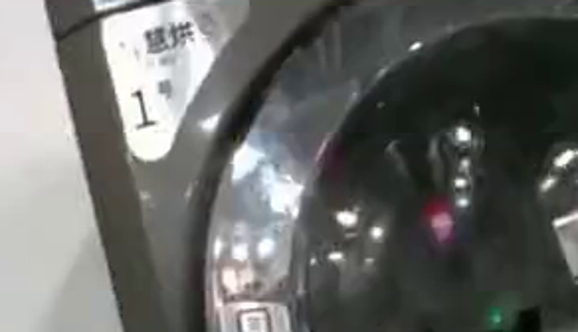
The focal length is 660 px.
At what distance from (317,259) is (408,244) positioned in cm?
7.9

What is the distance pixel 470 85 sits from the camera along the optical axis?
0.537m

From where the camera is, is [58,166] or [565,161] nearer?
[565,161]

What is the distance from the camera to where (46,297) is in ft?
3.817

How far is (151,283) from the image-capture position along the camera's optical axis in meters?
0.502

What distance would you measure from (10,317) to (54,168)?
0.901ft

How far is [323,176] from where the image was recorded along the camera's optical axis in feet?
1.681

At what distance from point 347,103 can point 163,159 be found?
0.149 m

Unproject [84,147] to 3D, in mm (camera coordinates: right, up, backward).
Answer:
(-162, 14, -530)

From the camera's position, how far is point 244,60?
20.35 inches

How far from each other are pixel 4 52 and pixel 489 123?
993 millimetres

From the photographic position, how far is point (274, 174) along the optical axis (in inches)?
19.98

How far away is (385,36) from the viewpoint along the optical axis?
52.0cm

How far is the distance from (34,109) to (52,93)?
43mm

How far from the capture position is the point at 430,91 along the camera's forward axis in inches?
20.85

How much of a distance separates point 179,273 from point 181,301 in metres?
0.021

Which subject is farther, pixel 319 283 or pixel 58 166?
pixel 58 166

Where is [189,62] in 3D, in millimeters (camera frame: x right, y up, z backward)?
(-77, 79, -518)

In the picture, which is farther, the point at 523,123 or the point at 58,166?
the point at 58,166

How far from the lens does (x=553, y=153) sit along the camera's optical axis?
1.806 feet

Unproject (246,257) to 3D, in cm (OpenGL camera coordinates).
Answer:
(-3.2, -7.1, -50.0)
